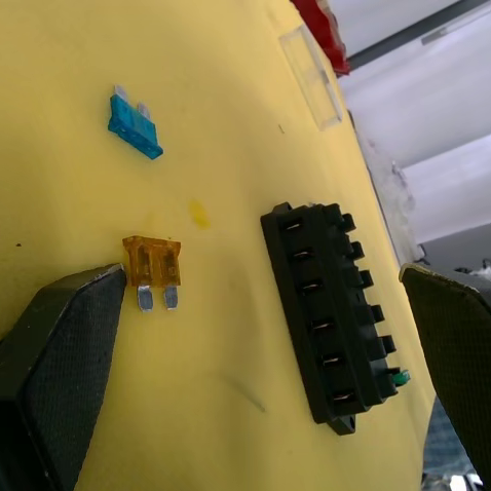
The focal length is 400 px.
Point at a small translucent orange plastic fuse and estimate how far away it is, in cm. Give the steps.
Position in the image: (152, 256)
Endpoints: (152, 238), (152, 309)
Size in the image = 309 - 238 = 71 px
Real size: about 2.0 cm
Distance from the camera = focal length * real size / size in the image = 400 * 2.0 / 71 = 11.3 cm
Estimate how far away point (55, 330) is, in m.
0.065
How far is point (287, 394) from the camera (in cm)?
15.2
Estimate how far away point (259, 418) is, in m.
0.128
